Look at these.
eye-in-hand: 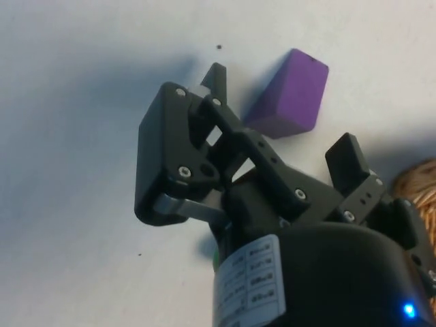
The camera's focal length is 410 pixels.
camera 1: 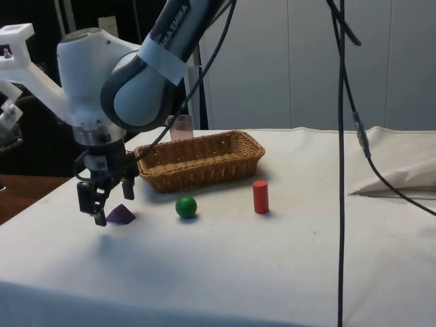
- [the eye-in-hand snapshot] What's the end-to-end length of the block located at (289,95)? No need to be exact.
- 5 cm
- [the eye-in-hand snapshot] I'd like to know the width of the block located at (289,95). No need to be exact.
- 3 cm
